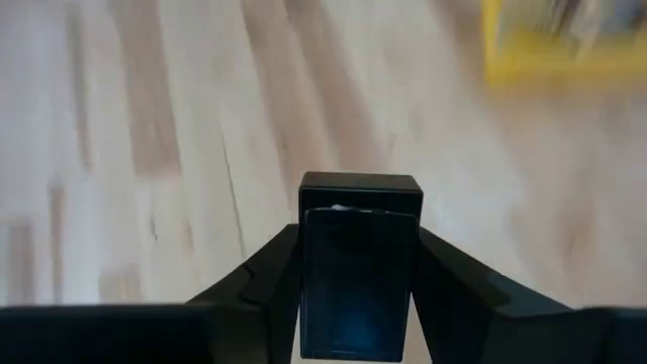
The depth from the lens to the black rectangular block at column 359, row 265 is 9.2 cm.
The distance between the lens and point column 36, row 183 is 30.7 cm.
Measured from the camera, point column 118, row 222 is 28.4 cm away.
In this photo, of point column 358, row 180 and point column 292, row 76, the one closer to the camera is point column 358, row 180.
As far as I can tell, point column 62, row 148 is 31.3 cm from the camera.
